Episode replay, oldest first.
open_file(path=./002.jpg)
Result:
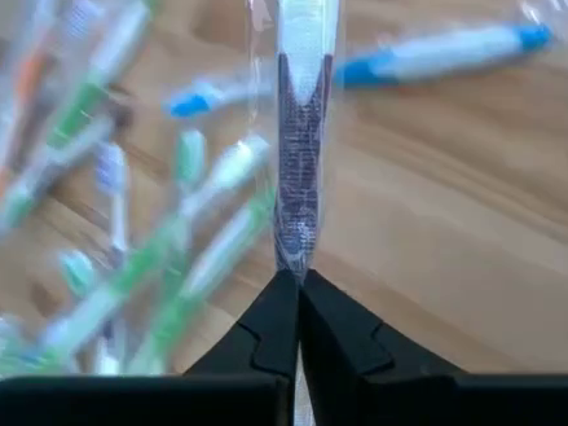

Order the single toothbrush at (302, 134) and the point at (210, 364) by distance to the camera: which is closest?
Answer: point at (210, 364)
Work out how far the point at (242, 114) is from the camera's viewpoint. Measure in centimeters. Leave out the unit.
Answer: 22.6
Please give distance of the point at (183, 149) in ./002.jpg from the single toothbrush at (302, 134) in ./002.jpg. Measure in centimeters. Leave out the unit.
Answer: 14.9
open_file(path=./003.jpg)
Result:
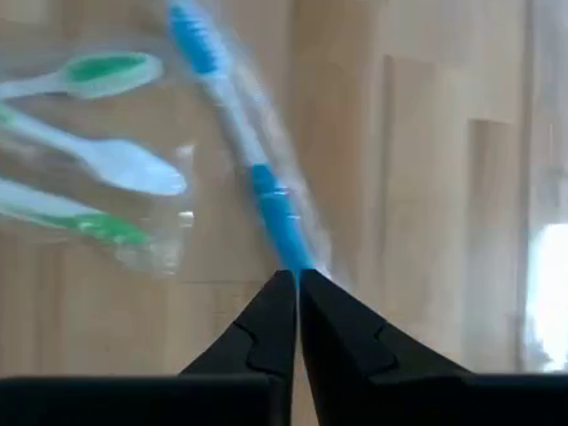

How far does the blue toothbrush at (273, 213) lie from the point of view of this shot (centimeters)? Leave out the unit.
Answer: 15.9
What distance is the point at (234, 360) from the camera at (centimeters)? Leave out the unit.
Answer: 6.1
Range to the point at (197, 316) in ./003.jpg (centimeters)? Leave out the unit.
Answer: 15.3
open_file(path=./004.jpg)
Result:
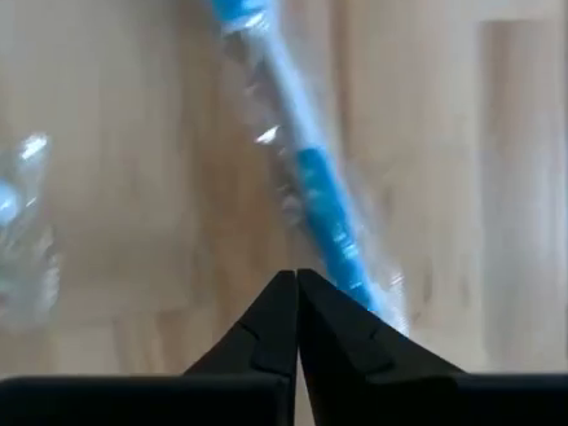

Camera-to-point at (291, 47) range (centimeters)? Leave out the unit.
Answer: 11.9
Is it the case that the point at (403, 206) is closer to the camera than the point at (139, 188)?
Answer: Nope
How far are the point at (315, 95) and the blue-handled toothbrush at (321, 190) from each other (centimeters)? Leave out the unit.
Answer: 2.8
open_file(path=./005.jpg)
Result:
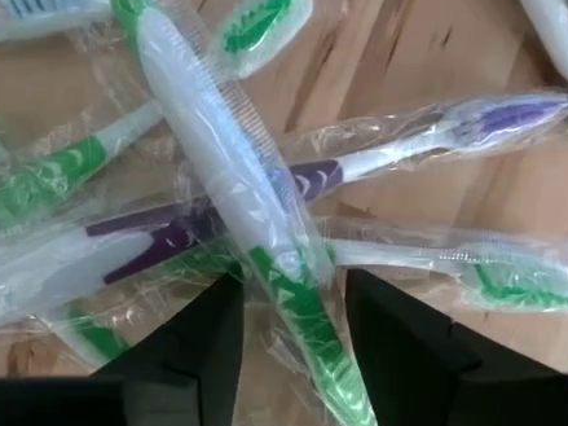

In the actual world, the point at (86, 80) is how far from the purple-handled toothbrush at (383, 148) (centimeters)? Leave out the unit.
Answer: 7.8
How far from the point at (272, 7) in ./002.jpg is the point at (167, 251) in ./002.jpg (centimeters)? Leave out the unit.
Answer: 14.6
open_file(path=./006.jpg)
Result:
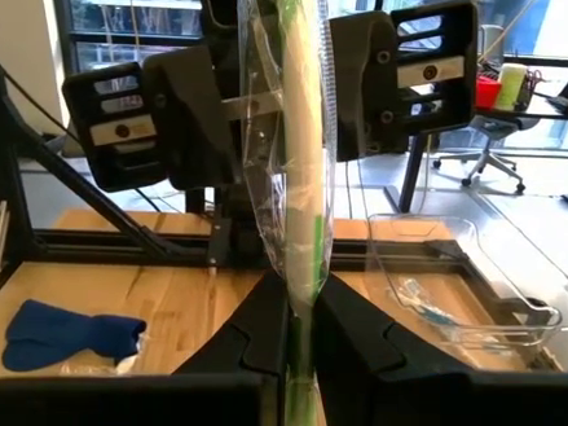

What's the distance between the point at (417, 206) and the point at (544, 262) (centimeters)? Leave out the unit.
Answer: 84.5
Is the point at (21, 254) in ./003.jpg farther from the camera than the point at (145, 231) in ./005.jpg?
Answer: Yep
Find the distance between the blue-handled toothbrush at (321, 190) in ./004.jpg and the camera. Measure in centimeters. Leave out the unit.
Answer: 12.0
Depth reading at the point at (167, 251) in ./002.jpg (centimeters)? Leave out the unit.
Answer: 23.3
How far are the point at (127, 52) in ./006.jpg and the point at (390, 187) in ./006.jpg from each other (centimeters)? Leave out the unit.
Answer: 241.2
